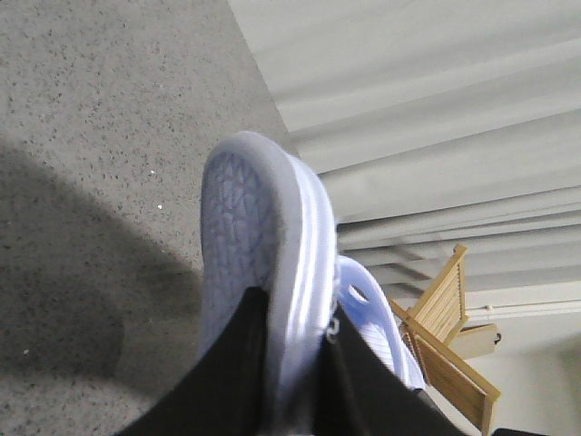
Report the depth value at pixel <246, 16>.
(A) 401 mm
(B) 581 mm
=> (B)
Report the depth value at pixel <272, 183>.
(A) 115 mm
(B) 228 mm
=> (A)
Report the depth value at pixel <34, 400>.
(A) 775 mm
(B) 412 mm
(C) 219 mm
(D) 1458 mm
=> (C)
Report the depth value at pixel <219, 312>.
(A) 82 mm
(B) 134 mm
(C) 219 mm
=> (B)
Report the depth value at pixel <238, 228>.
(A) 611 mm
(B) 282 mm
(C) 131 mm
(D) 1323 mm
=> (C)
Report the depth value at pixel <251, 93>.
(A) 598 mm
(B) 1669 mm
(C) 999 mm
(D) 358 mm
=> (A)
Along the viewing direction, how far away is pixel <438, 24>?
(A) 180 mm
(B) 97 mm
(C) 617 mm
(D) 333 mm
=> (C)
